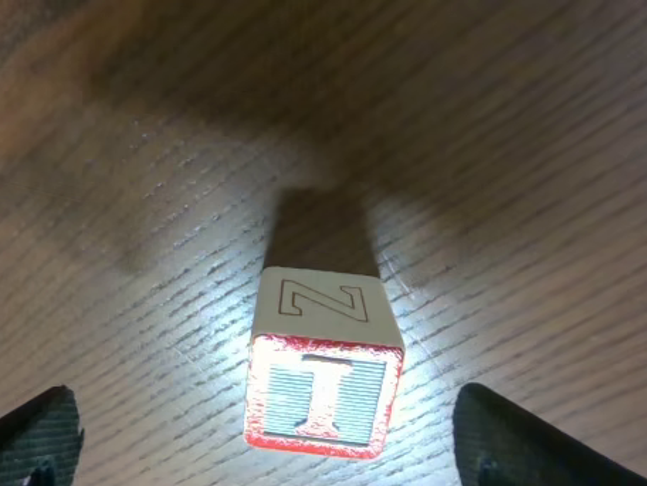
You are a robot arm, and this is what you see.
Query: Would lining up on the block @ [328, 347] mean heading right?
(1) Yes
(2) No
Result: 1
